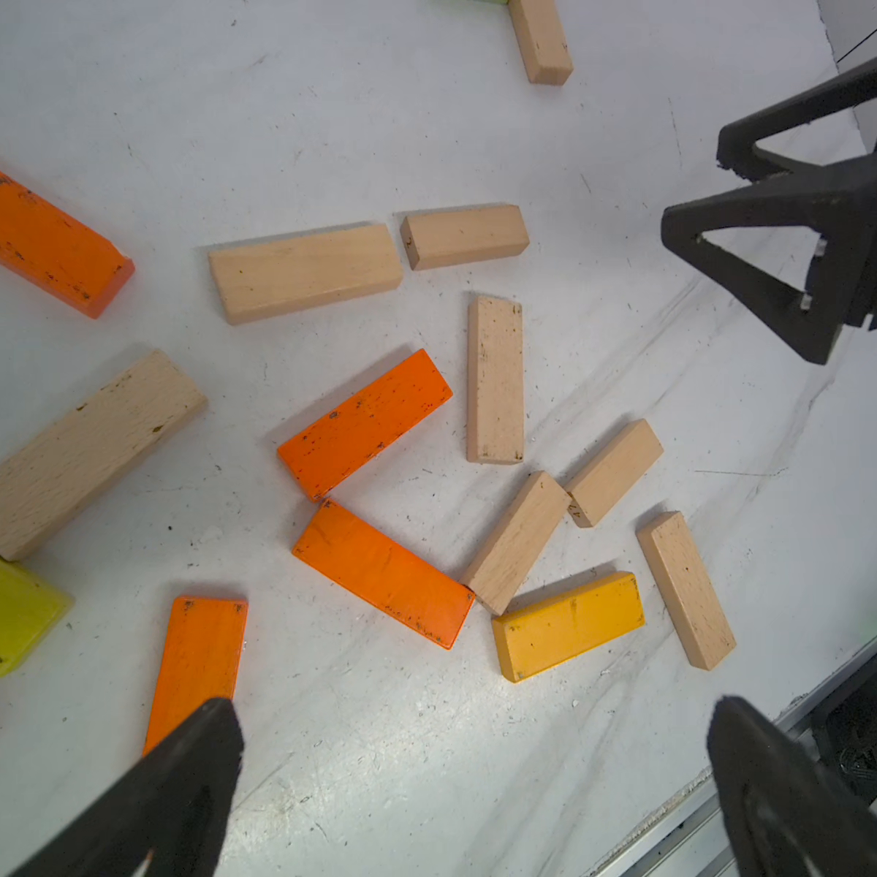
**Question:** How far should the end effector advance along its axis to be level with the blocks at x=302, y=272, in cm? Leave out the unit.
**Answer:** 18.8

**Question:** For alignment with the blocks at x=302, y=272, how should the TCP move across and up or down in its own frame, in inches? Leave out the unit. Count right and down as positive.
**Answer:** [-3.0, -1.9]

